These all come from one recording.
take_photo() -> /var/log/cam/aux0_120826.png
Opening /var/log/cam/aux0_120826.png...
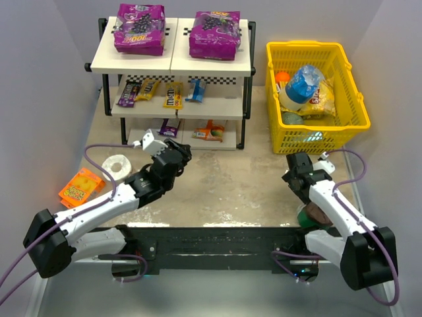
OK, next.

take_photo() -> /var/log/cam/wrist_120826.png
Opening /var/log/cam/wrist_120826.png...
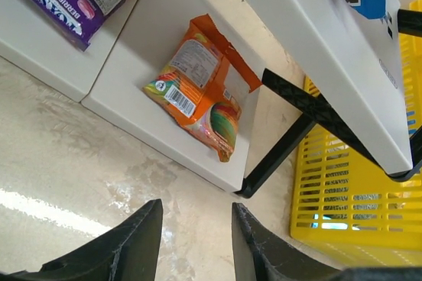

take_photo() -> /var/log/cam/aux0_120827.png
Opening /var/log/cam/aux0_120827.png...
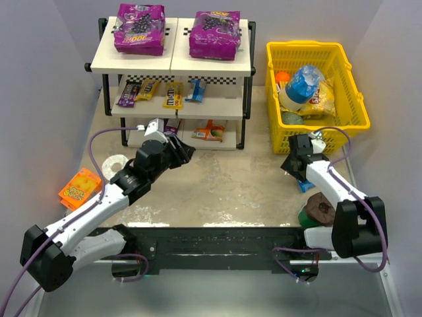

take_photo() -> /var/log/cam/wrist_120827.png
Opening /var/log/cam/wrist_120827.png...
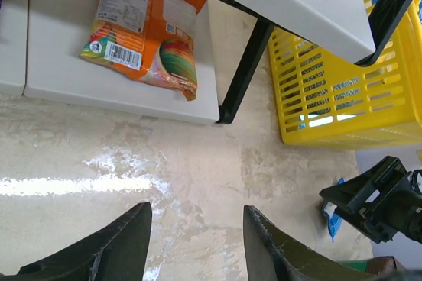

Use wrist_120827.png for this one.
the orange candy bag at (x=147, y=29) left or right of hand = left
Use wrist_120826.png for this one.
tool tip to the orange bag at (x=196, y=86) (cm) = 22.1
